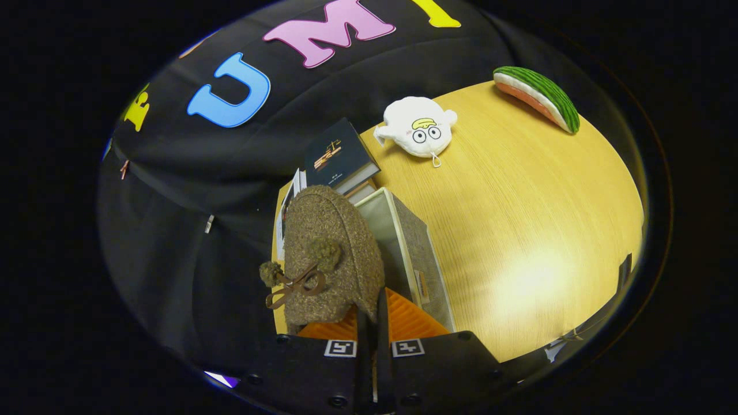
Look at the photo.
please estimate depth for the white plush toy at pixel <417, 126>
35.3cm
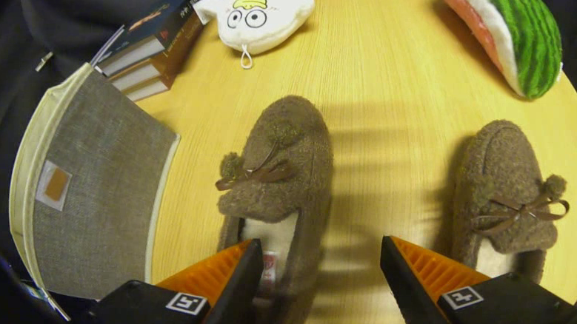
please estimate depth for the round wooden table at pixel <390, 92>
25.9cm
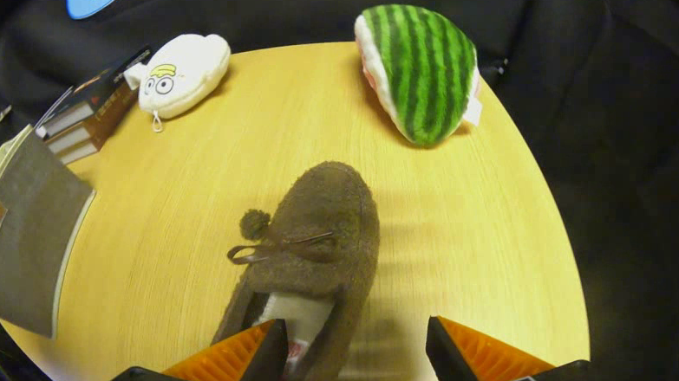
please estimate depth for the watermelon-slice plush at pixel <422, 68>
26.6cm
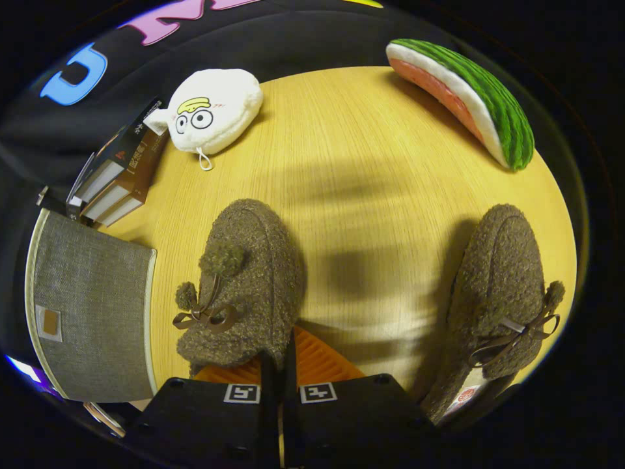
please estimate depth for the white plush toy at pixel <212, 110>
21.3cm
